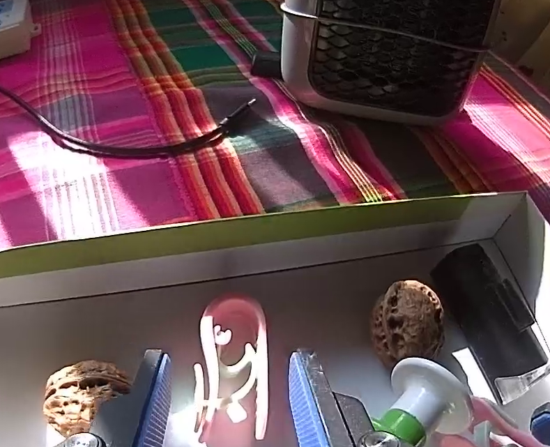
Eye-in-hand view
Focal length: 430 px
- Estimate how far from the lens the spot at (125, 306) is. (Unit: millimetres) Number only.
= 151
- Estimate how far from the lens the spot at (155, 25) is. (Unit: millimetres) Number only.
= 307
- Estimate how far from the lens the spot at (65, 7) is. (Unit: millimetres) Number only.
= 327
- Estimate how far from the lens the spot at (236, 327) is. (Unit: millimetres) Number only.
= 138
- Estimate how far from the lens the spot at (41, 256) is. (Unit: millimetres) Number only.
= 128
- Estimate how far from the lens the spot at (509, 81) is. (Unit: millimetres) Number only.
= 346
